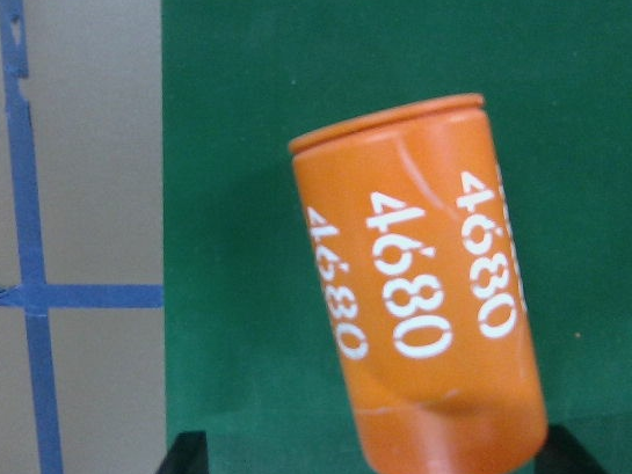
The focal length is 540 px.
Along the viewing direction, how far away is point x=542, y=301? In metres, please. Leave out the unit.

0.147

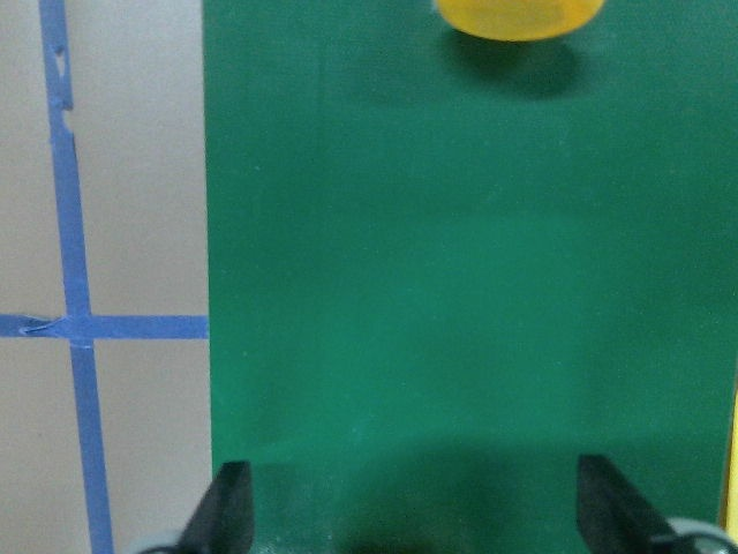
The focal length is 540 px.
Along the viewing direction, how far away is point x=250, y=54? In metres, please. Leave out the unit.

0.140

